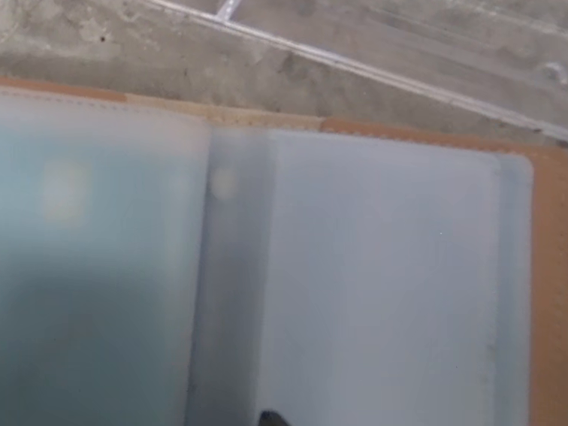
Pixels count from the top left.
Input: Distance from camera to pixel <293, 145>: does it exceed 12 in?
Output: No
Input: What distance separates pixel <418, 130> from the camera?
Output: 139 mm
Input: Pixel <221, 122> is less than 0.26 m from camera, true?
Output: Yes
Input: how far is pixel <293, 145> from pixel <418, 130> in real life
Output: 33 mm
